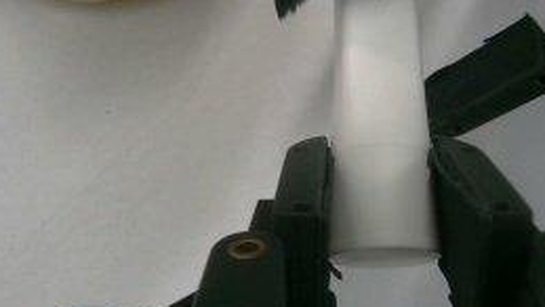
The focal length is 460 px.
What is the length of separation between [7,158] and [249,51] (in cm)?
9.4

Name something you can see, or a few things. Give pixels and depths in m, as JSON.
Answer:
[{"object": "white tube", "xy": [381, 108], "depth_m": 0.083}]

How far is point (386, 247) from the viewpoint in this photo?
7.5cm

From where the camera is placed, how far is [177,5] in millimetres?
184

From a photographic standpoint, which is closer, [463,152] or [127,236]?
[463,152]

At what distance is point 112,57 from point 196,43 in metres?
0.031

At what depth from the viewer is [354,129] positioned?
83 mm

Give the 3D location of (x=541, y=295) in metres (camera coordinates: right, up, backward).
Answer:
(0.038, -0.020, -0.059)

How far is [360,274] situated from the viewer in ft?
0.560

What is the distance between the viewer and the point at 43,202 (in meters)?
0.173

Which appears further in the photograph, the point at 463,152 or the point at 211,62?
the point at 211,62

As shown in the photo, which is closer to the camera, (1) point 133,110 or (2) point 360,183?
(2) point 360,183

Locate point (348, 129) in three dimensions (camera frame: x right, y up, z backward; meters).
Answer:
(0.014, 0.004, -0.084)

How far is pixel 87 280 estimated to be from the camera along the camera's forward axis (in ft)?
0.556

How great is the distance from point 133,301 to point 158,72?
0.276 ft

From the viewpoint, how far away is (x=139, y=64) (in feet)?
0.592

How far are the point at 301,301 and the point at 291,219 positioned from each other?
14 mm

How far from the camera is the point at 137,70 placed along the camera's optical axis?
180 mm
